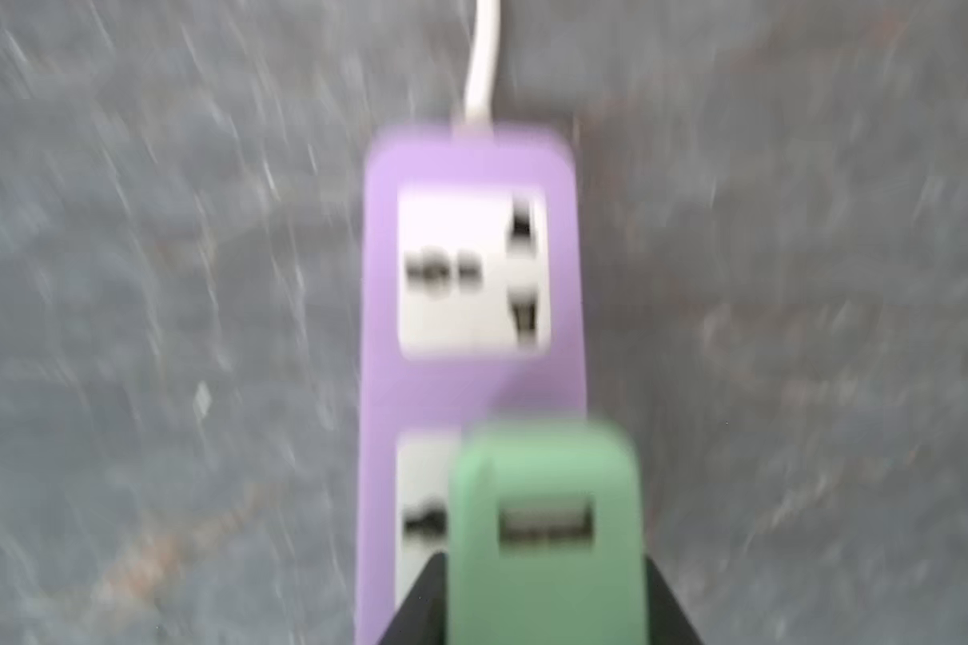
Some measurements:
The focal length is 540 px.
(1) If the gripper traveled in a straight line from the camera to each object, which trip would be longer, the purple power strip seen at (472,274) or the green plug adapter seen at (543,539)?
Solution: the purple power strip
(2) If the gripper ignored the item closer to the image's bottom edge, which of the purple power strip seen at (472,274) or the green plug adapter seen at (543,539) would it pick?
Solution: the purple power strip
